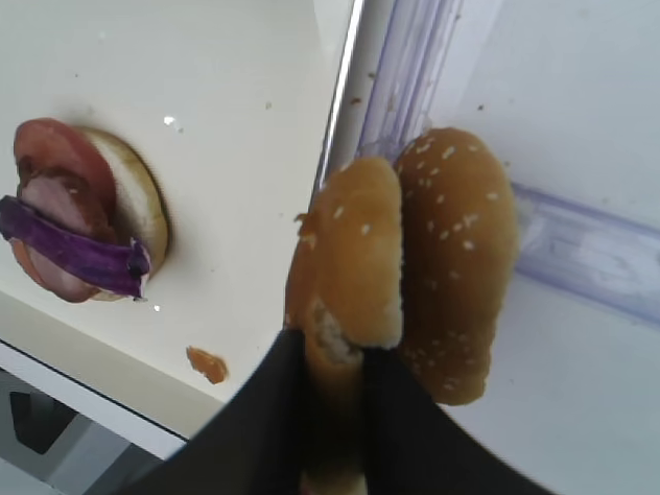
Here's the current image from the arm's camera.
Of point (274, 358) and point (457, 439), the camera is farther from point (274, 358).
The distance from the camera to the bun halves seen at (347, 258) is 9.6 centimeters.
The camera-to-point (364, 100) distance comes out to 19.8 centimeters.
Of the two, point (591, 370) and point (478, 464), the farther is point (591, 370).
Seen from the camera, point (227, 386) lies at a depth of 28.0 centimeters.
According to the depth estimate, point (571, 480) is 22.3 centimeters from the camera.
